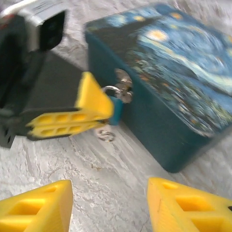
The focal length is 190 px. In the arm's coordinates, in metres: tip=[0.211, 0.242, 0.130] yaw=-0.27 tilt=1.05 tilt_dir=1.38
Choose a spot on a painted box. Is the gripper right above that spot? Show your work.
Painted box: pixel (184, 72)
Going straight down, the gripper lands at: (125, 216)
Offset right in the image ~ 0.067 m
Offset up in the image ~ 0.105 m
Image right, in the arm's axes = (cos(yaw), sin(yaw)) = (cos(-0.27), sin(-0.27)) = (0.964, -0.267)
Image up, in the arm's axes = (-sin(yaw), cos(yaw)) = (0.267, 0.964)
Move = offset right * image right + offset up * image up = 0.067 * (0.964, -0.267) + 0.105 * (0.267, 0.964) = (0.093, 0.083) m
Goal = tip + move = (0.211, 0.242) + (0.093, 0.083) = (0.304, 0.325) m
Distance to move = sqrt(0.093**2 + 0.083**2) = 0.125 m
Lined up (within 0.02 m)? 0.125 >= 0.02, so no
